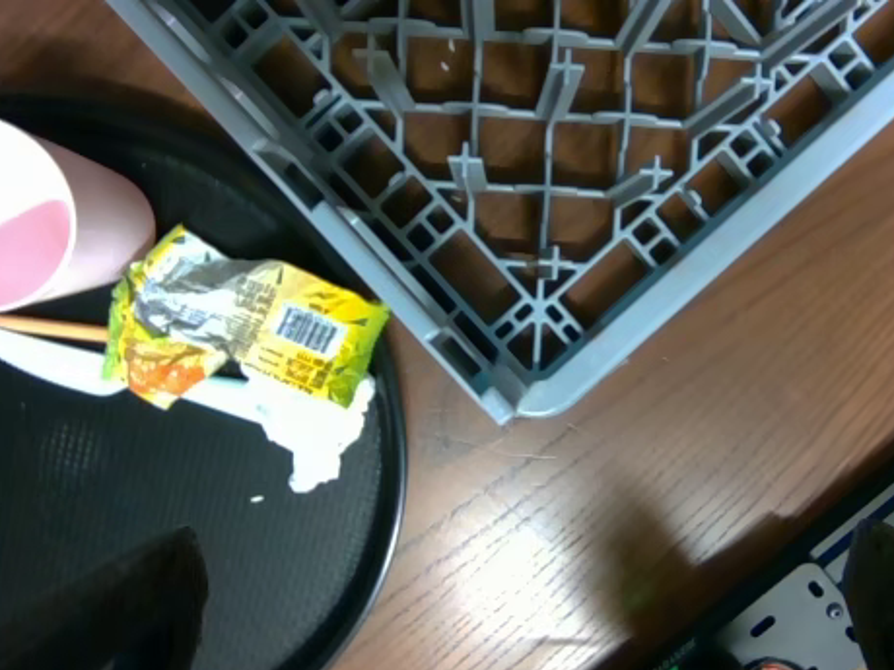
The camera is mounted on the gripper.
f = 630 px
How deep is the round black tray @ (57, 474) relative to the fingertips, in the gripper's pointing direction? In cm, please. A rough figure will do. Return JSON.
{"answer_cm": 20}
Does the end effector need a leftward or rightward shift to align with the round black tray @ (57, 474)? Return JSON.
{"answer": "left"}
